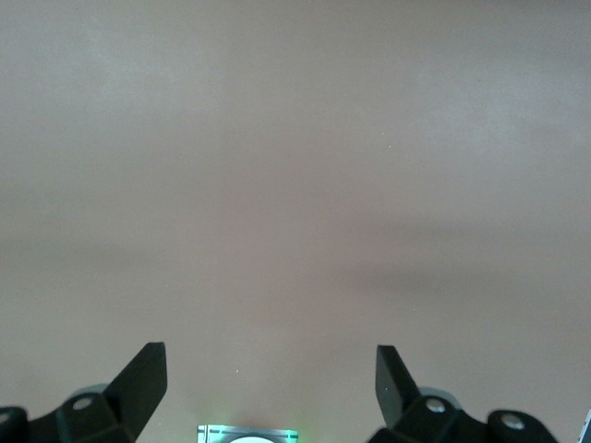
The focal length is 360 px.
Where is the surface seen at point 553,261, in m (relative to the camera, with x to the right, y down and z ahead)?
(0.443, 0.067, 0.613)

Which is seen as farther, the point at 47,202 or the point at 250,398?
the point at 250,398

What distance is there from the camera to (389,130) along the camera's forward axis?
553mm

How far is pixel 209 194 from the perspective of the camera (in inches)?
22.47

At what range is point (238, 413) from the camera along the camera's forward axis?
673 mm

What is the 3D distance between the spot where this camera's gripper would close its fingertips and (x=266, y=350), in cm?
50.9

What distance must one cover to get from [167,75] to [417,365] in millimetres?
650

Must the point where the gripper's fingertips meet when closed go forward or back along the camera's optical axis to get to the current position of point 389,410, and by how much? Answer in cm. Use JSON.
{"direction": "back", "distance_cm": 3.9}

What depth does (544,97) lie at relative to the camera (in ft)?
1.794

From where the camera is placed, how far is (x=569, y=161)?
57.2 centimetres

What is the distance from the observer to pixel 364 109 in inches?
21.44

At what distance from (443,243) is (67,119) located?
628 millimetres

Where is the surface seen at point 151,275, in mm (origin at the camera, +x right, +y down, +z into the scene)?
(-247, 89, 602)

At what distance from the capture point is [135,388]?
121mm

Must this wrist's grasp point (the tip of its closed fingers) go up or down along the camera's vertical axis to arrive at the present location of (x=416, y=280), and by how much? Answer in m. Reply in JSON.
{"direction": "down", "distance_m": 0.039}

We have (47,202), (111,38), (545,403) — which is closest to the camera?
(111,38)

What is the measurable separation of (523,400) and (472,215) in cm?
39.4

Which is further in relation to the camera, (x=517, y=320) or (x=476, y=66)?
(x=517, y=320)

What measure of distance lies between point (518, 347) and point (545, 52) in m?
0.503

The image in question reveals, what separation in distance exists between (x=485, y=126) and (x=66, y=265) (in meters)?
0.718

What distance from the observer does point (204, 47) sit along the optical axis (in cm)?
51.8

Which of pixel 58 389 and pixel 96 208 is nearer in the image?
pixel 96 208

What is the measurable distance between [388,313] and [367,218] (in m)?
0.178

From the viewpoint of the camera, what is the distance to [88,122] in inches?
21.21

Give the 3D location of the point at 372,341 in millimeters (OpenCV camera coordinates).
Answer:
(134, 213, 641)

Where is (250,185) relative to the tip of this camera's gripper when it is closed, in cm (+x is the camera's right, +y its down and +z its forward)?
(-6.4, -11.9, 40.5)

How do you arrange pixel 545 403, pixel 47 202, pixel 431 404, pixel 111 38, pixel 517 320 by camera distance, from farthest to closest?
pixel 545 403 > pixel 517 320 > pixel 47 202 > pixel 111 38 > pixel 431 404
